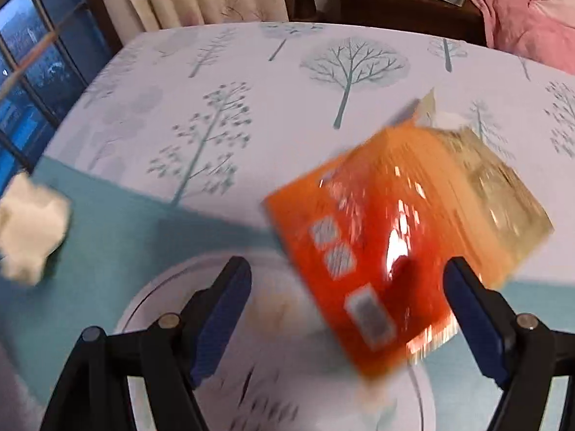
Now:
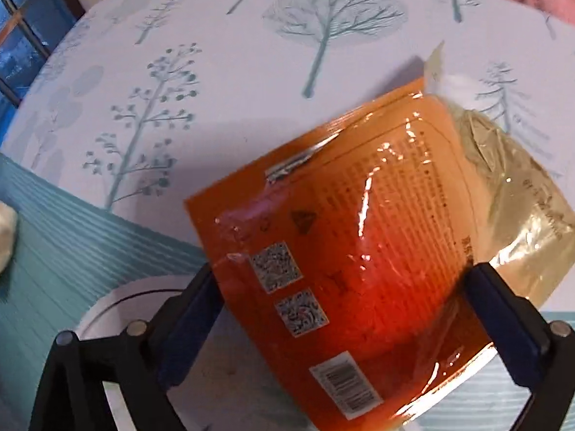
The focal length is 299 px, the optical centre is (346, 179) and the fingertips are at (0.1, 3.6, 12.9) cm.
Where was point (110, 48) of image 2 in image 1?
[164, 78]
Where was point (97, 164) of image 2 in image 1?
[162, 170]
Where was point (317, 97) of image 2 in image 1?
[344, 128]
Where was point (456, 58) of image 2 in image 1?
[446, 99]
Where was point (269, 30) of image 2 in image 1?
[305, 77]
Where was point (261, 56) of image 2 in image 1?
[300, 97]
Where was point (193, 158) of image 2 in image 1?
[252, 167]
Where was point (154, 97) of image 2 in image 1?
[213, 122]
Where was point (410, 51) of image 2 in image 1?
[411, 95]
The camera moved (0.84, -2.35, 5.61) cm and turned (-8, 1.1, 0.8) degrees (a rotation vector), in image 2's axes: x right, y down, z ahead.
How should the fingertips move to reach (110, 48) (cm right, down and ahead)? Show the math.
In image 1: (164, 78)
Lens distortion: too large to triangulate
Estimated depth: about 18.3 cm
Right of the camera: about -20.9 cm
Down from the camera: about -11.5 cm
Offset = (right, down, depth) - fingertips = (-20.9, -11.5, 18.3) - (0.1, 3.6, 12.9) = (-21.0, -15.1, 5.4) cm
Would the fingertips close on that exact spot? no
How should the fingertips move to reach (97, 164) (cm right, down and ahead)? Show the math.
In image 1: (162, 170)
Lens distortion: too large to triangulate
Estimated depth: about 13.6 cm
Right of the camera: about -15.3 cm
Down from the camera: about -0.9 cm
Offset = (right, down, depth) - fingertips = (-15.3, -0.9, 13.6) - (0.1, 3.6, 12.9) = (-15.4, -4.5, 0.7) cm
Would the fingertips close on that exact spot? no
